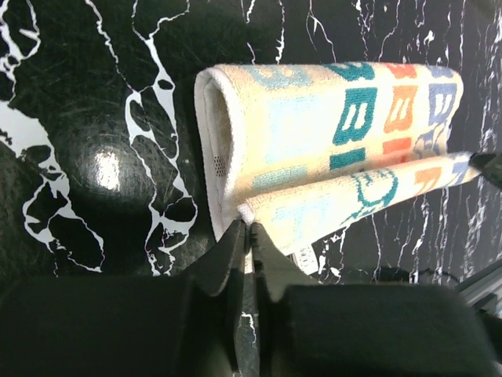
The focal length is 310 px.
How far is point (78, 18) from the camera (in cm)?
12.0
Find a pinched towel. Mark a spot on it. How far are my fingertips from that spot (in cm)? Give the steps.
Where the fingertips would meet: pixel (248, 231), depth ≈ 14.9 cm
Pinched towel: pixel (312, 148), depth ≈ 17.7 cm
Ahead = object depth - fingertip depth = 17.7 - 14.9 = 2.8 cm
Right of the fingertips ≈ 3.7 cm
Down from the fingertips ≈ -4.4 cm
Straight-line distance = sqrt(ahead^2 + right^2 + down^2) = sqrt(2.8^2 + 3.7^2 + (-4.4)^2) = 6.4 cm
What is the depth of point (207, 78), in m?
0.142
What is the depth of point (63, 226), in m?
0.125
